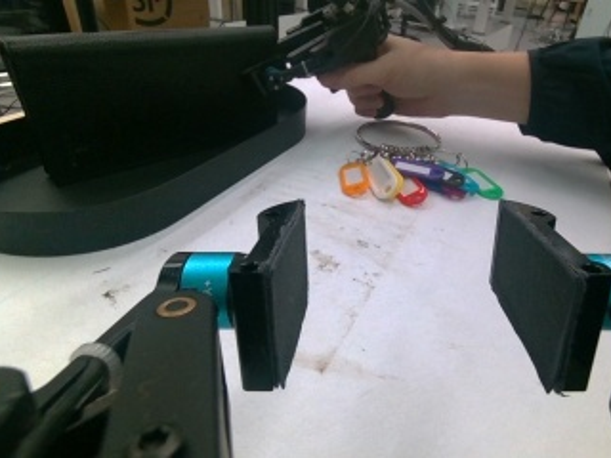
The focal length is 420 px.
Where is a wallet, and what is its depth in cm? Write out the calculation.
Location: (138, 98)
Edges: (24, 110), (274, 99)
Apparent span = sqrt((274 - 24)^2 + (110 - 99)^2) = 250 px
True span: about 18.5 cm
Depth = focal length * true span / apparent span = 420 * 18.5 / 250 = 31.1 cm
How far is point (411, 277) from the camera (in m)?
0.251
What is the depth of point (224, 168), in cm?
30.1
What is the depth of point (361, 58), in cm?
36.8
